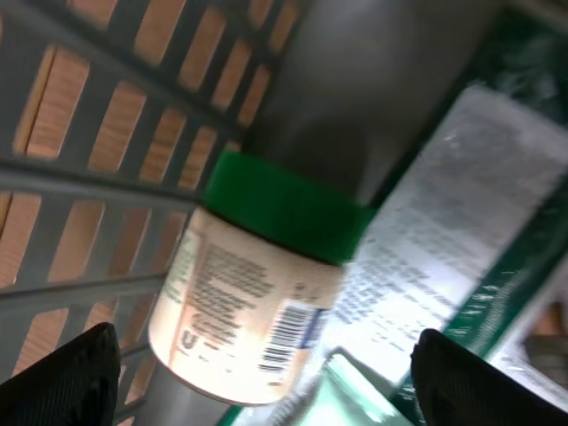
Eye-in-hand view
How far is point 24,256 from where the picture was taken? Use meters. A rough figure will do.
That's 0.10 m.
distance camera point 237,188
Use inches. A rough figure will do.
5 in or so.
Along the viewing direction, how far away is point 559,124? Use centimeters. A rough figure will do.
It's about 16 cm away.
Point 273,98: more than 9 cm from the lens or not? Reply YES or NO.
YES.
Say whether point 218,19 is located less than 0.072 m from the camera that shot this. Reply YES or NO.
NO.
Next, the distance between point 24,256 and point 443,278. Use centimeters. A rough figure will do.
About 15 cm, straight-line.
